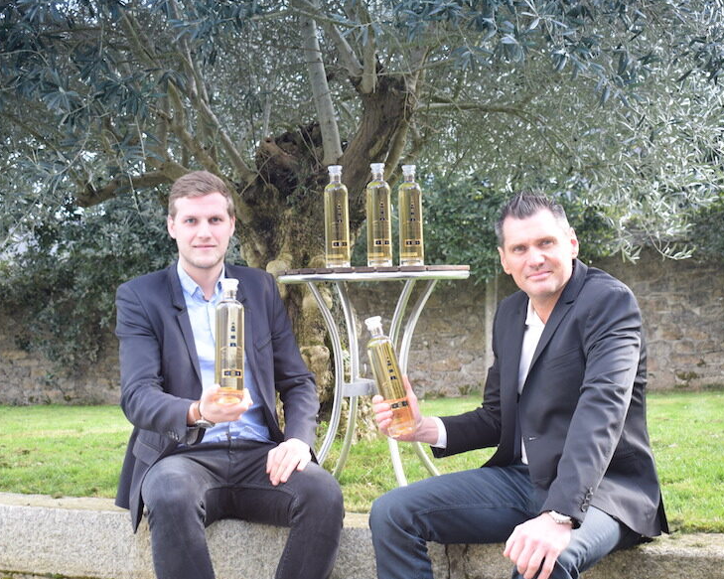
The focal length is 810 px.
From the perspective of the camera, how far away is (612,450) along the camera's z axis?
2392 mm

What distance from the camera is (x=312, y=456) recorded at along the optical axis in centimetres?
316

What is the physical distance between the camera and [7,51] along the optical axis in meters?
3.85

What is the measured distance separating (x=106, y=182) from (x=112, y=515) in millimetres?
3100

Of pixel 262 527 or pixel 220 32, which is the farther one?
pixel 220 32

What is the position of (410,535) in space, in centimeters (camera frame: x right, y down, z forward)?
(16, 82, 267)

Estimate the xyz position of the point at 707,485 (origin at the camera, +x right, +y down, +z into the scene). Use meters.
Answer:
(1.77, 1.00, 4.10)

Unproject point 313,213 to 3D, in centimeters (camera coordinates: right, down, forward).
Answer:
(-35, -56, 588)

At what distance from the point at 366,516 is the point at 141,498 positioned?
96 centimetres

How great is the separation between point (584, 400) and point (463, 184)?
883 cm

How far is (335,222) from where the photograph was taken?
3.77 m

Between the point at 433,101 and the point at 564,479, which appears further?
the point at 433,101

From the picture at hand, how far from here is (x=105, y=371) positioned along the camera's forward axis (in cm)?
1277

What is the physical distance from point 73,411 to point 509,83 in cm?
841

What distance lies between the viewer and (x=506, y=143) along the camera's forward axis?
247 inches

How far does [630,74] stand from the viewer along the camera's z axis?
4.03 meters

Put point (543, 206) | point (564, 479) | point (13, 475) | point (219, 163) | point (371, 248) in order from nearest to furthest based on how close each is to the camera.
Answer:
point (564, 479), point (543, 206), point (371, 248), point (13, 475), point (219, 163)

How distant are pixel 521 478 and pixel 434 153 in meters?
4.47

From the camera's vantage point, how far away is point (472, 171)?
7390 mm

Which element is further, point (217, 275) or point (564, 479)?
point (217, 275)

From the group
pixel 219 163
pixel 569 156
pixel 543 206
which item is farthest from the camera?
pixel 219 163

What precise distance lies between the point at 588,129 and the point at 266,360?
310cm

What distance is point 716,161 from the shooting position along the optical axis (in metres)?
5.54
